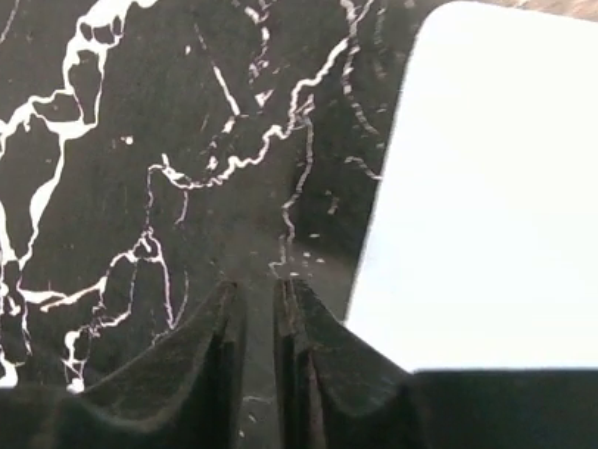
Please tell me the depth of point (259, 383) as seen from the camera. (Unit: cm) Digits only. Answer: 22.7
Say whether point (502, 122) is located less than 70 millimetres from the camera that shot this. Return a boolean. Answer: False
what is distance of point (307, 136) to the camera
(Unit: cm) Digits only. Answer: 19.1
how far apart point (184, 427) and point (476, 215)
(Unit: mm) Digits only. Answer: 143
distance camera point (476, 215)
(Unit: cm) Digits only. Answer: 18.9
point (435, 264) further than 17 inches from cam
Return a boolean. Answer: False
